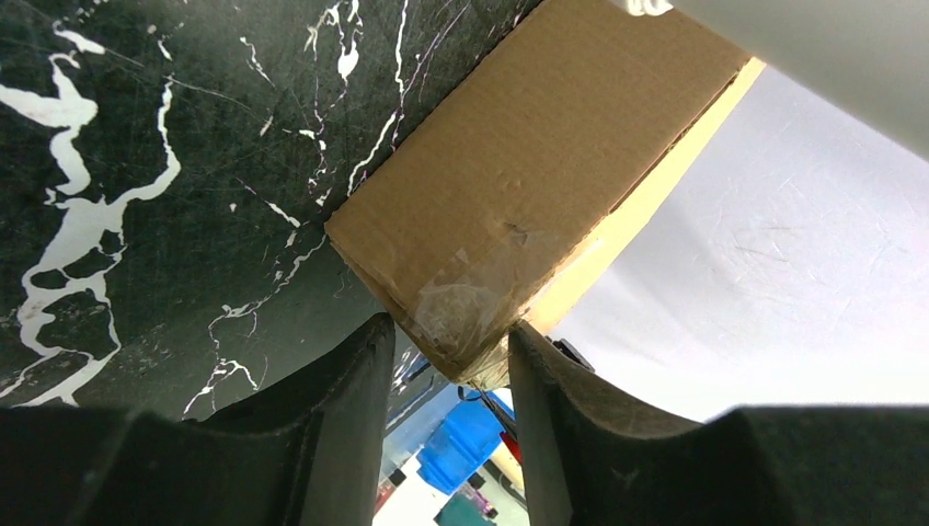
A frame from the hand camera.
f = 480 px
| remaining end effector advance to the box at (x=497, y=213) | 18 mm |
